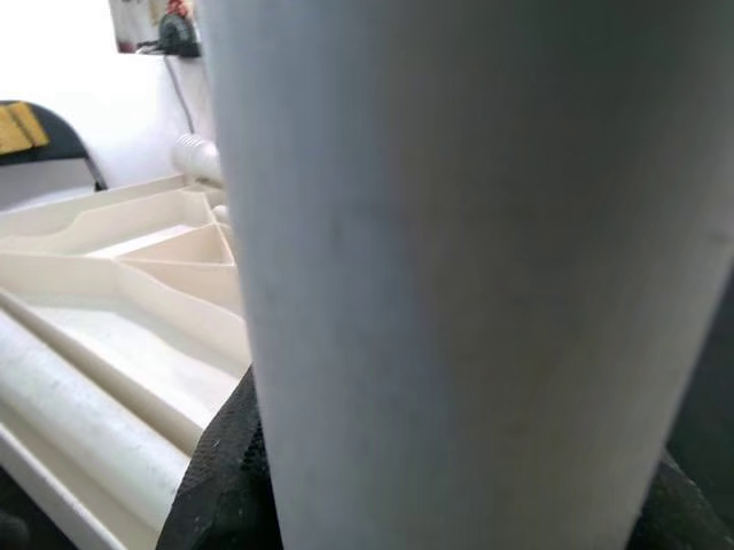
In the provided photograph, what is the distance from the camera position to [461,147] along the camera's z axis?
42 millimetres

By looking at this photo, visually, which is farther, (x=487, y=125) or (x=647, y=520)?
(x=647, y=520)

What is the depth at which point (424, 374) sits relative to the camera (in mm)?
50

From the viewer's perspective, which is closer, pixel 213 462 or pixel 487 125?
pixel 487 125

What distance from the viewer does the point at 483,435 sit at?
0.172 ft

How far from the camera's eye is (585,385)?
5.1 cm

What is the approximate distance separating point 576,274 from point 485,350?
1.2cm

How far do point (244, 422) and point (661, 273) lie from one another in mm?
56

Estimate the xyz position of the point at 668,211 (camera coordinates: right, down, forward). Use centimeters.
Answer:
(2.9, -0.6, 4.5)

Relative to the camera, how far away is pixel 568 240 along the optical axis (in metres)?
0.044

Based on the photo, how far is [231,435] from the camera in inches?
2.58

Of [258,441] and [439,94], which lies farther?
[258,441]

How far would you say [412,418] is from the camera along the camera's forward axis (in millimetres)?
52

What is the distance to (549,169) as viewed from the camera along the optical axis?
0.138 feet

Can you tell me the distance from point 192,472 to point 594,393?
51mm

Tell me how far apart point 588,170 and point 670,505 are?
49mm

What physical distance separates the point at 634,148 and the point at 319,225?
0.030 m

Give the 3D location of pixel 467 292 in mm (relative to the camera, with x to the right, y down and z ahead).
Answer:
(10, 2, 46)

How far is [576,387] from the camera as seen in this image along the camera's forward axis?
1.99 inches

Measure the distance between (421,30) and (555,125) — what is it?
14 mm

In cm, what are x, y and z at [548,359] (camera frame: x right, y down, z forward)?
(1.9, 0.9, 4.9)
